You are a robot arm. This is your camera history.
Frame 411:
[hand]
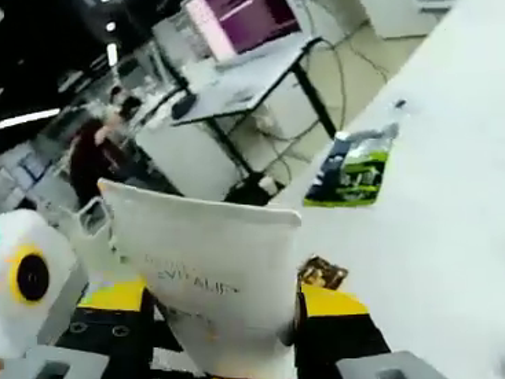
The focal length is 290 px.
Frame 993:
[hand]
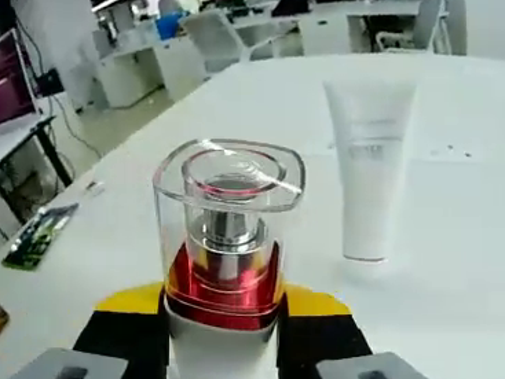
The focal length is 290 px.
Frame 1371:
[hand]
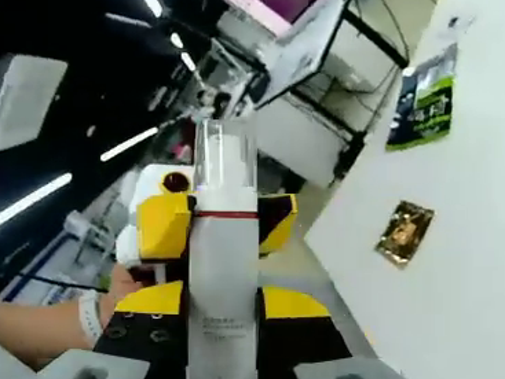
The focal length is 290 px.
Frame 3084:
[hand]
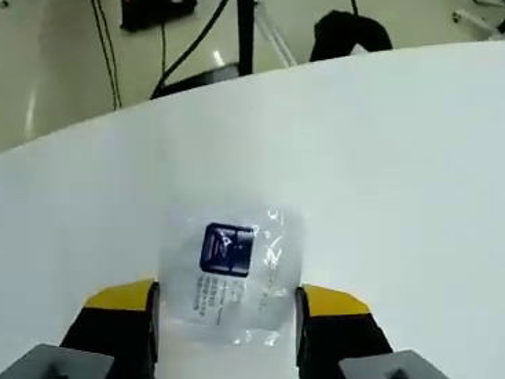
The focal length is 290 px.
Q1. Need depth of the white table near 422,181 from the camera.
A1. about 17.4 cm

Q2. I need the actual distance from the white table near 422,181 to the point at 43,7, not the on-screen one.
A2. about 207.6 cm

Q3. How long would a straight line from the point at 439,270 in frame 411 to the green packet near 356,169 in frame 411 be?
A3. about 19.6 cm

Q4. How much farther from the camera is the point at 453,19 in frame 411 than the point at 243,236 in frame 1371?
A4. 40.6 cm

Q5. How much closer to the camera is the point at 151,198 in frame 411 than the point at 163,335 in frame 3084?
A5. 7.8 cm

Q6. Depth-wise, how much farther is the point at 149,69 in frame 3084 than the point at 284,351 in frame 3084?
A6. about 92.9 cm

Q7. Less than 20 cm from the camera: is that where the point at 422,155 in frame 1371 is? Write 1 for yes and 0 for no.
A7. 0

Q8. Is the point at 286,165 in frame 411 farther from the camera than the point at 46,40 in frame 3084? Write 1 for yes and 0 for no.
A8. 1

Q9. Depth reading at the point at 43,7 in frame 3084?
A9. about 120.2 cm

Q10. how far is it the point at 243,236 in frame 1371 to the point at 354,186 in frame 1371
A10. about 32.0 cm

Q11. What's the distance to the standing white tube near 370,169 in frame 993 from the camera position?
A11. about 18.1 cm

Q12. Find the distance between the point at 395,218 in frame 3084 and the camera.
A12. about 16.7 cm

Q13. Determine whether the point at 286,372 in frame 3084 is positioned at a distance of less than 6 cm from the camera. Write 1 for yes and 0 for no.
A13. 0

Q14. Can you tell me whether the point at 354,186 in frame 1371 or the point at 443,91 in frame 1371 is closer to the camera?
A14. the point at 443,91 in frame 1371

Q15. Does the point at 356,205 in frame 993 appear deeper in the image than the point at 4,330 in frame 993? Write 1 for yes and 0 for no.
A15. 0

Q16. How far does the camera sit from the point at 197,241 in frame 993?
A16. about 8.1 cm

